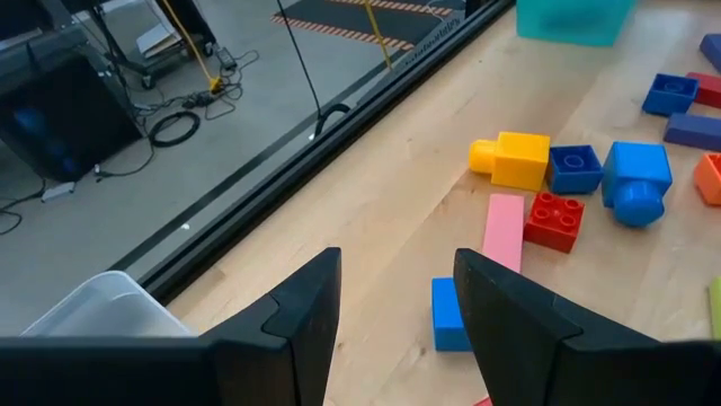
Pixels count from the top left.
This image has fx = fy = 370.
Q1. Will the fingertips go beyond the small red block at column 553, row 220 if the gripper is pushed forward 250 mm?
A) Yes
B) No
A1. A

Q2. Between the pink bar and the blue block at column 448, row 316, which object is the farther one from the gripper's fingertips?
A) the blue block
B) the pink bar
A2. B

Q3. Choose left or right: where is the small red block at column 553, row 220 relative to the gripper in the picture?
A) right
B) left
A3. A

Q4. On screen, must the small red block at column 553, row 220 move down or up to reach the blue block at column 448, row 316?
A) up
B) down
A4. B

